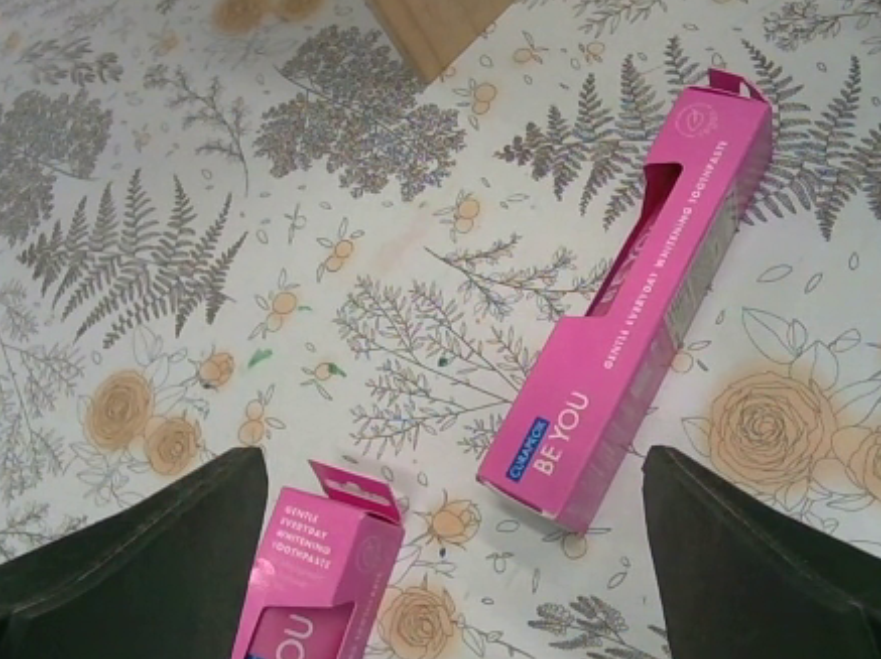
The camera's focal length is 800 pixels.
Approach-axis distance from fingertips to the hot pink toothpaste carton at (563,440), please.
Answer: 2.5 inches along the approach axis.
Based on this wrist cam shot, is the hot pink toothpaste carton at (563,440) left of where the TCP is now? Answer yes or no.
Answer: no
